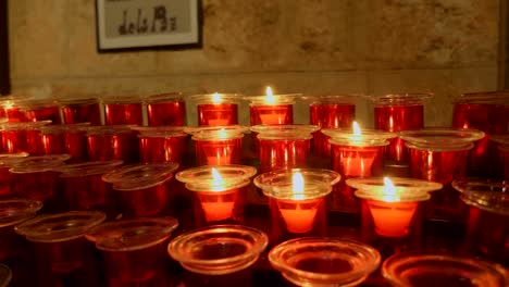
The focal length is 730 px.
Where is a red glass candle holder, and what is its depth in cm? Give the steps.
Position in the image: (441, 164)
Edges: (437, 128), (447, 219)
Apparent size = √((447 − 437)² + (219 − 128)²) = 92 px
Physical size ≈ 6.6 cm
Depth = focal length × physical size / apparent size = 730 × 6.6 / 92 = 52.4 cm
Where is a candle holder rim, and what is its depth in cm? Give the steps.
Position in the image: (221, 262)
Edges: (169, 253), (268, 244)
Apparent size = √((268 − 169)² + (253 − 244)²) = 99 px
Physical size ≈ 6.3 cm
Depth = focal length × physical size / apparent size = 730 × 6.3 / 99 = 46.5 cm
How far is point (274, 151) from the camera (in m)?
0.596
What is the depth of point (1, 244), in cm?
57.4
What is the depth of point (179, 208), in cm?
63.2
